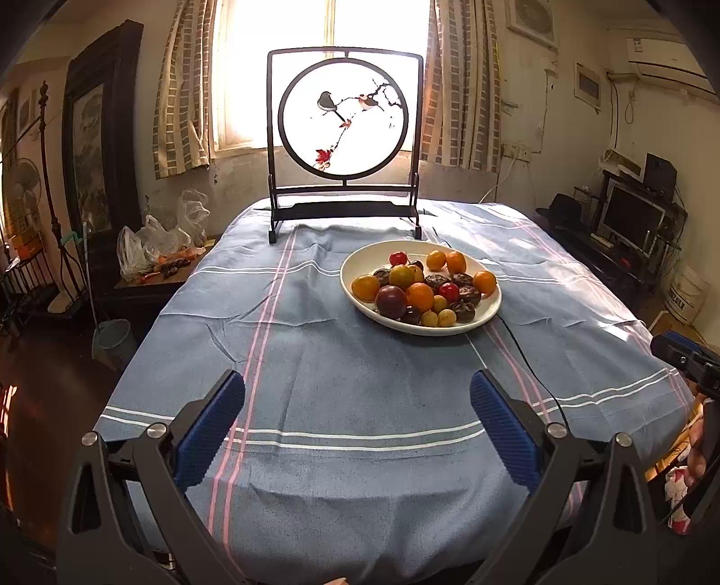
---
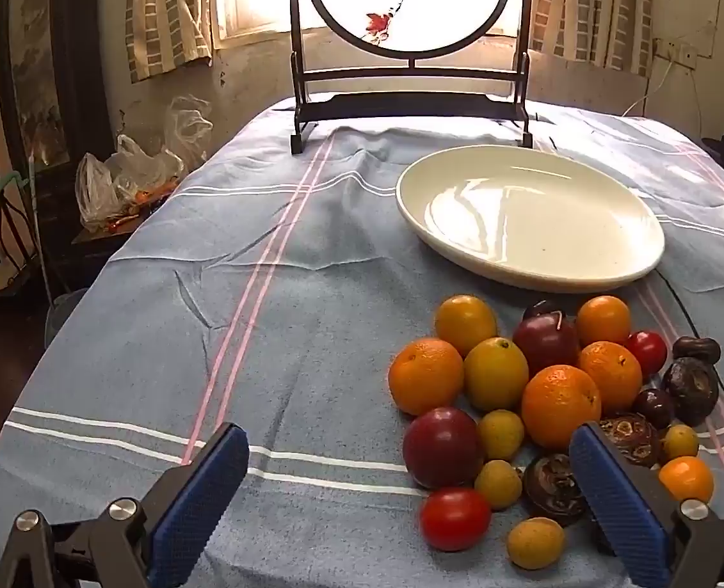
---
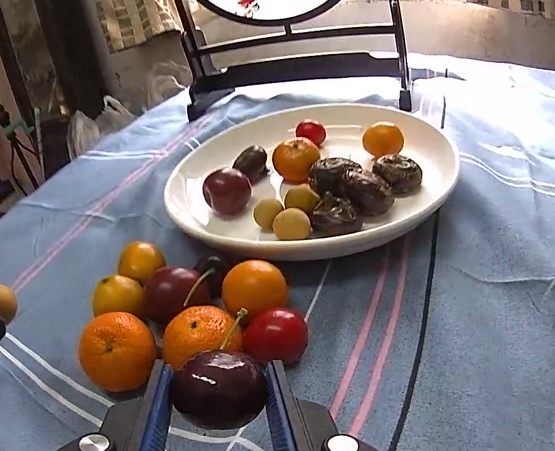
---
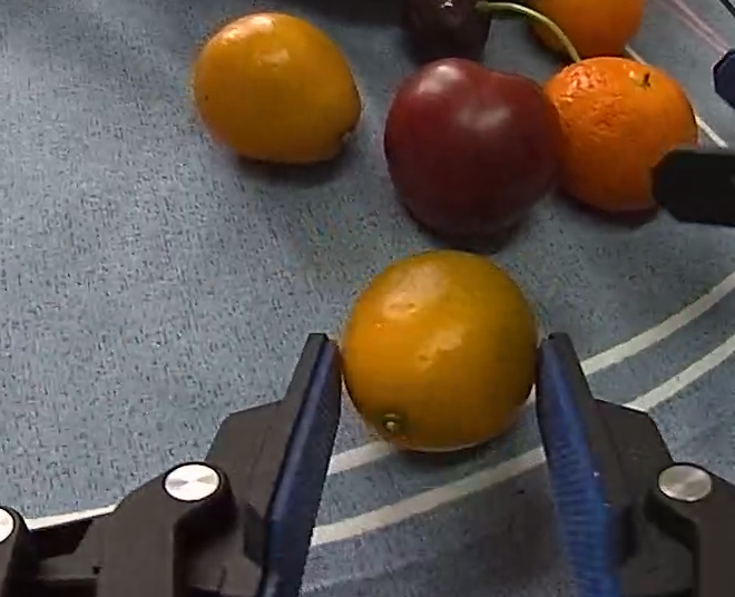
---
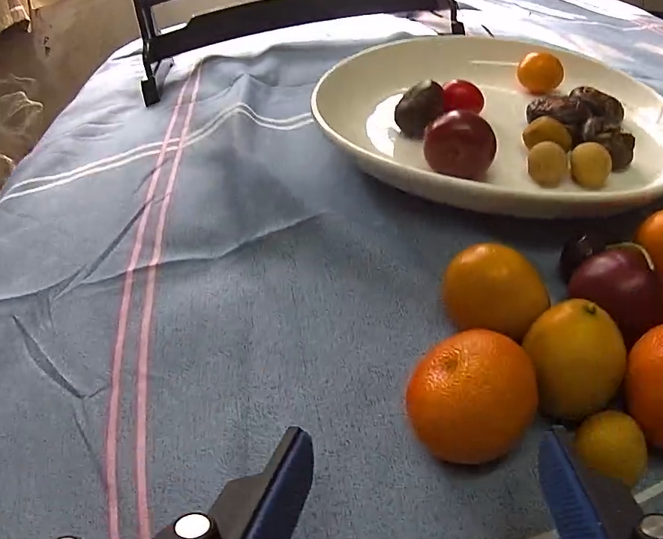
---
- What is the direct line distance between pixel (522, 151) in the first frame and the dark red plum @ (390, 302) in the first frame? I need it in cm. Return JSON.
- {"value_cm": 143.7}
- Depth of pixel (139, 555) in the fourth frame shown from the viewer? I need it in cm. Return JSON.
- {"value_cm": 7.0}
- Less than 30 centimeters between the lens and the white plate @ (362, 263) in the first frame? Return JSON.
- {"value": false}
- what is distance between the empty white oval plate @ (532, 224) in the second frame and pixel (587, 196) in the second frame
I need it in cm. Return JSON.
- {"value_cm": 10.0}
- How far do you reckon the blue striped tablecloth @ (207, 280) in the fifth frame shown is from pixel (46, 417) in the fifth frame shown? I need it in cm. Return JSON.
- {"value_cm": 10.3}
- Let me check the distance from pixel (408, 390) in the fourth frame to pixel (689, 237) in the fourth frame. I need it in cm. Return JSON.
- {"value_cm": 10.4}
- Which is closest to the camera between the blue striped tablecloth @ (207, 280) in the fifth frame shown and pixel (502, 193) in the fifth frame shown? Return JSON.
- {"value": "pixel (502, 193) in the fifth frame shown"}
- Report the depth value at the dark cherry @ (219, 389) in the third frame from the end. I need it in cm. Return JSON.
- {"value_cm": 10.8}
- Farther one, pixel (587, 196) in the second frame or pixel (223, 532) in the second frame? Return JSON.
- {"value": "pixel (587, 196) in the second frame"}
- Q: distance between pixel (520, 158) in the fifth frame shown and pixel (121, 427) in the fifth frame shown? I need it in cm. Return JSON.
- {"value_cm": 25.7}
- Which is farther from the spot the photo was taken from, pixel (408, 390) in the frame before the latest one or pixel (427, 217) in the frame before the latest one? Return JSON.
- {"value": "pixel (427, 217) in the frame before the latest one"}
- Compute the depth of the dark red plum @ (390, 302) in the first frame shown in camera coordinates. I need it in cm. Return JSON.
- {"value_cm": 36.9}
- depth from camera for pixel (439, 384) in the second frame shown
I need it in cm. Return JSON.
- {"value_cm": 19.0}
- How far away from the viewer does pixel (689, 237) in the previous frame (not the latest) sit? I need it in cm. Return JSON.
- {"value_cm": 17.2}
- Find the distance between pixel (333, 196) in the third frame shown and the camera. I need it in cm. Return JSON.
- {"value_cm": 27.7}
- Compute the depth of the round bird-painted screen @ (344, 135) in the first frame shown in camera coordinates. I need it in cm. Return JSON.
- {"value_cm": 55.7}
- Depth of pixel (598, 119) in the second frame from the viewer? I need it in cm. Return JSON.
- {"value_cm": 67.5}
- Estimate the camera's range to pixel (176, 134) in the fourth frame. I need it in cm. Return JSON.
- {"value_cm": 17.3}
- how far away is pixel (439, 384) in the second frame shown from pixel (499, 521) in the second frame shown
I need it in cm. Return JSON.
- {"value_cm": 7.6}
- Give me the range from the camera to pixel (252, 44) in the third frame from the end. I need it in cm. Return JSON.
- {"value_cm": 58.7}
